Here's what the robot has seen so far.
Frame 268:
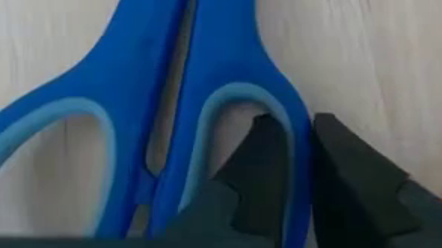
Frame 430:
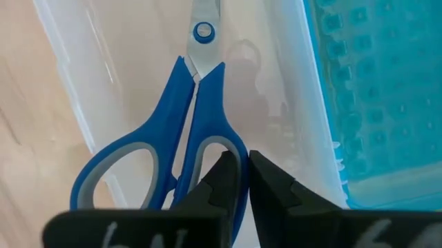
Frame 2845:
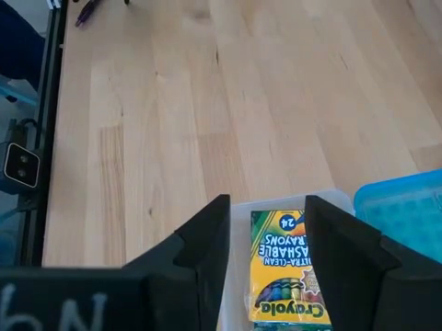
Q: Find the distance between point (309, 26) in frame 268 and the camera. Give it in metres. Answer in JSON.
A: {"estimate_m": 0.107}
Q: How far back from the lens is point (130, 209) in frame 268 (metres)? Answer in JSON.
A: {"estimate_m": 0.101}
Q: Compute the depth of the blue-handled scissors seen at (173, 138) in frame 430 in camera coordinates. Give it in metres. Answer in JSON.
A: {"estimate_m": 0.095}
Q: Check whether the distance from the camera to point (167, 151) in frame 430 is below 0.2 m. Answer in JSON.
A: {"estimate": true}
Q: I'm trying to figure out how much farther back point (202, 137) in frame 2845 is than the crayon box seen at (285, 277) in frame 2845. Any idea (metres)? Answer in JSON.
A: {"estimate_m": 0.118}
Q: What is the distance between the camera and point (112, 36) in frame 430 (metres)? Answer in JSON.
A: {"estimate_m": 0.149}
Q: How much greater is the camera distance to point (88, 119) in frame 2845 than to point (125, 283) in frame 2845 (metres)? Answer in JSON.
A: {"estimate_m": 0.375}
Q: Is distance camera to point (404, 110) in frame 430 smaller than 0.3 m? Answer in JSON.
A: {"estimate": true}
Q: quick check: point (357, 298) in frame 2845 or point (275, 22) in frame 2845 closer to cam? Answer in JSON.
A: {"estimate": "point (357, 298) in frame 2845"}
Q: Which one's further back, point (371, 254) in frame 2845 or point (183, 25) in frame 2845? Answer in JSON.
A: {"estimate": "point (183, 25) in frame 2845"}
